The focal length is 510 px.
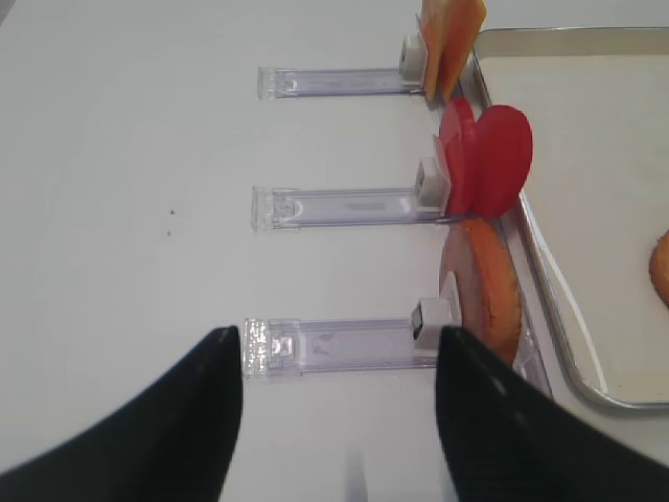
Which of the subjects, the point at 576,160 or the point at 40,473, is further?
the point at 576,160

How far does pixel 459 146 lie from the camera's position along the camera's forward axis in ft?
1.163

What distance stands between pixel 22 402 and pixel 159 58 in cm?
35.8

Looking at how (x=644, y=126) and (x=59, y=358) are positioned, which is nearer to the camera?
(x=59, y=358)

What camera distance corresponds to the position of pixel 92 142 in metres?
0.469

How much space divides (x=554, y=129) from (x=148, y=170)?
355mm

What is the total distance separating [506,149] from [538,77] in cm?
20.6

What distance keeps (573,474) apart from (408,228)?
0.337 m

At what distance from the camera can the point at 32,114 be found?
494 millimetres

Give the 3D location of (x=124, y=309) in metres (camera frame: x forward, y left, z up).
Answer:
(0.367, 0.150, -0.058)

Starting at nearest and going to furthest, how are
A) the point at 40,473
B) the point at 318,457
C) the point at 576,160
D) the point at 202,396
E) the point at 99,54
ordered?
the point at 40,473 → the point at 202,396 → the point at 318,457 → the point at 576,160 → the point at 99,54

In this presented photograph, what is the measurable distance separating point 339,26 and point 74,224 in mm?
343

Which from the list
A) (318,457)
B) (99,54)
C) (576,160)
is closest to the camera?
(318,457)

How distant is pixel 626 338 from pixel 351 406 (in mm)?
182

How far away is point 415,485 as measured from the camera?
28.6 centimetres

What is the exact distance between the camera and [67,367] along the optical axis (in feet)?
1.127

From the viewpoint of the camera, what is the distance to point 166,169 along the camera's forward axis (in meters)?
0.446

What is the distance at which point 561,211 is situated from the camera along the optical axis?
395 mm

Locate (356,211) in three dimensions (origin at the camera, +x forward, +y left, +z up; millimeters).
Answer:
(410, -17, 13)

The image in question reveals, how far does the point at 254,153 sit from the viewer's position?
1.495 feet

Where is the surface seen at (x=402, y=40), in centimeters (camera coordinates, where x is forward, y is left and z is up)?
(55.0, -7.2, 20.0)

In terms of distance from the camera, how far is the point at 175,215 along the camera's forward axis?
0.415m
